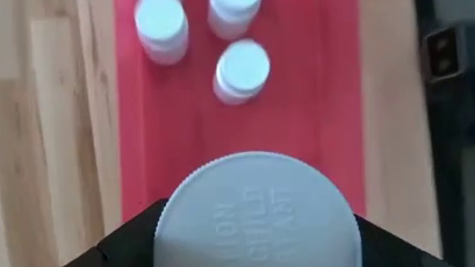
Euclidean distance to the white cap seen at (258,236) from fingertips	0.030 metres
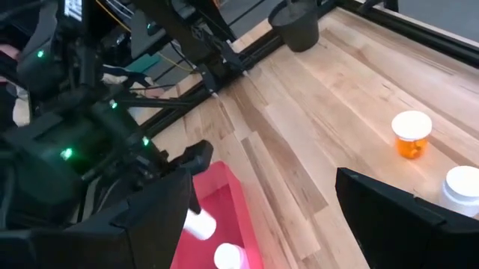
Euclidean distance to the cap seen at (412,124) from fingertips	0.308 metres
